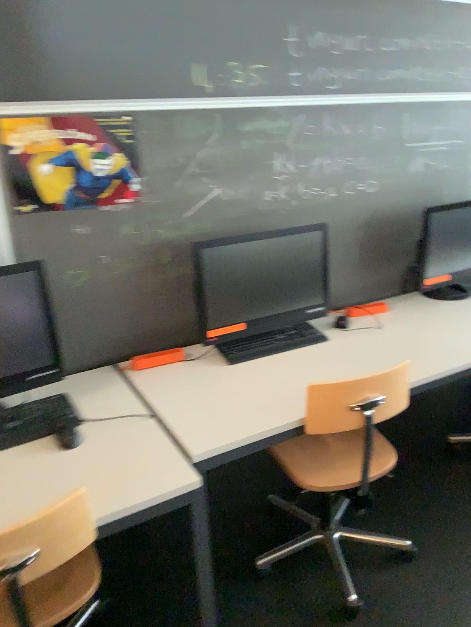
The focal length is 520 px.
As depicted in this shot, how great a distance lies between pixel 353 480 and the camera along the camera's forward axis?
1.69m

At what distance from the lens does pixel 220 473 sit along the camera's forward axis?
246 cm

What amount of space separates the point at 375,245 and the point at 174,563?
64.8 inches

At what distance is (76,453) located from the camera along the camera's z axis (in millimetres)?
1434

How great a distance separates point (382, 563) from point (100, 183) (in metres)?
1.72

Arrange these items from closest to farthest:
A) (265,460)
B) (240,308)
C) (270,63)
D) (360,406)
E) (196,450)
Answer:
1. (196,450)
2. (360,406)
3. (240,308)
4. (270,63)
5. (265,460)

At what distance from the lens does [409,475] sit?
2.42 m

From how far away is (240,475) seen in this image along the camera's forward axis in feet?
8.02

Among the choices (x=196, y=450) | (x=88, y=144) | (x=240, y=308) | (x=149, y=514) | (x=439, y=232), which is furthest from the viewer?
(x=439, y=232)

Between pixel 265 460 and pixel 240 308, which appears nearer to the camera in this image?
pixel 240 308

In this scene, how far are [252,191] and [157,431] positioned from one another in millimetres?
1056

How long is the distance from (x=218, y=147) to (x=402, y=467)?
1.69 m

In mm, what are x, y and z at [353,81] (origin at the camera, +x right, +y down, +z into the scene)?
(528, -1006, 2318)

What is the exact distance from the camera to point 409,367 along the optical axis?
1.82 m

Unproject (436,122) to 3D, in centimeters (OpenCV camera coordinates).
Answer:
(96, -88, 247)

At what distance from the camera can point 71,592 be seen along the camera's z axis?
4.48 feet

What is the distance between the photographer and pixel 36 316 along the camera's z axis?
1600 mm

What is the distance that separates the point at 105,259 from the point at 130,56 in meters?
0.72

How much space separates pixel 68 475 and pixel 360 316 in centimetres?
144

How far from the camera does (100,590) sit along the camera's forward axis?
1862mm

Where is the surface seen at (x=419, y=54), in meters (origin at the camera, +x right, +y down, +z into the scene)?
(0.87, -1.20, 2.46)

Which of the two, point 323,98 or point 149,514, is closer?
point 149,514
